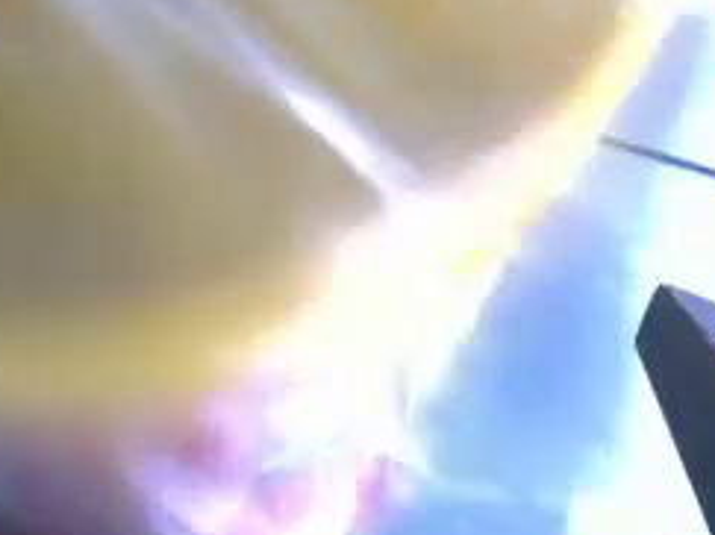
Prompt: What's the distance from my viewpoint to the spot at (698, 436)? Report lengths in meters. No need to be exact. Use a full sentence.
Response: From where the picture was taken, the spot at (698, 436) is about 0.12 meters away.

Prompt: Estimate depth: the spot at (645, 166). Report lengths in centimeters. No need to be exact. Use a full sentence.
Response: From where the picture was taken, the spot at (645, 166) is about 30 centimeters away.

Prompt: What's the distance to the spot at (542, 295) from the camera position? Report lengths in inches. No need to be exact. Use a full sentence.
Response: The z-distance from the camera to the spot at (542, 295) is 11 inches.

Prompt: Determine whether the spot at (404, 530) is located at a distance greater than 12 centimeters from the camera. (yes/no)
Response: yes

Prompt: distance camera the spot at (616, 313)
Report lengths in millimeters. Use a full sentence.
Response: Looking through the camera, the spot at (616, 313) is about 273 millimeters away.

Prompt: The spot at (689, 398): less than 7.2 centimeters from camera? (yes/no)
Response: no

